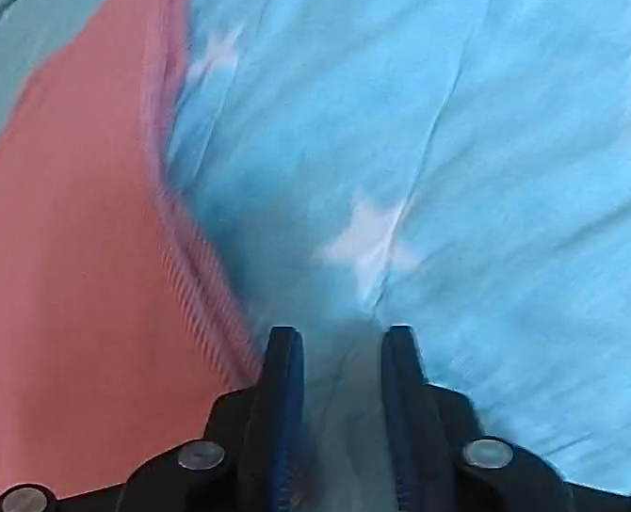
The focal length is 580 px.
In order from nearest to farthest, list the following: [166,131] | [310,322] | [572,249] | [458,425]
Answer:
1. [458,425]
2. [572,249]
3. [310,322]
4. [166,131]

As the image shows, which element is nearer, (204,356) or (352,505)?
(352,505)

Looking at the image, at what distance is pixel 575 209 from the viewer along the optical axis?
4.85 inches

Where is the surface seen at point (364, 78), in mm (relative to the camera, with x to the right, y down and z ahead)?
(15, -54, 171)

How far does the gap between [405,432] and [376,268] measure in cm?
6.4

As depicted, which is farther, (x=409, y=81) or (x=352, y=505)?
(x=409, y=81)

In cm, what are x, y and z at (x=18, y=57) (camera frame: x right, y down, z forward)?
(-24.5, -15.4, 40.8)

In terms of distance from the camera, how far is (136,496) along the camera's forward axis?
73 millimetres

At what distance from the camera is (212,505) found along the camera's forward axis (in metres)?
0.079

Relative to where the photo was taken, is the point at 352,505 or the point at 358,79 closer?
the point at 352,505

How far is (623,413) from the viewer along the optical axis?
10.4 centimetres

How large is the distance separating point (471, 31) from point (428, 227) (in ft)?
0.209

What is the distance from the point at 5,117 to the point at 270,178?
1.008ft

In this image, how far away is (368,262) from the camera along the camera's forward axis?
150mm

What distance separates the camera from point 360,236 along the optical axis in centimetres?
15.4

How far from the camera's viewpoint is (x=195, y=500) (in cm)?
7.5

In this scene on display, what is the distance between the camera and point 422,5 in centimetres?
17.1

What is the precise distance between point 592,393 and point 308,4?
0.165 meters

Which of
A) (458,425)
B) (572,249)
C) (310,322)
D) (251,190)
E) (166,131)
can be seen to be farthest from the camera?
(166,131)

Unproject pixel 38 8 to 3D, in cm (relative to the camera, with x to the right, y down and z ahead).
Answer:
(-24.4, -20.6, 42.8)

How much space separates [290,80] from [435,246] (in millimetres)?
84

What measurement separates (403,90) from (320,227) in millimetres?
46

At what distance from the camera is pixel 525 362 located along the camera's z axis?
0.391 ft
